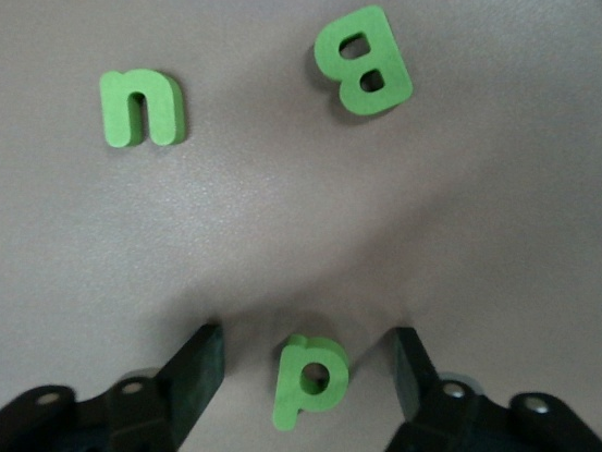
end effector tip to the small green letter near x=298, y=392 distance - 2 centimetres.
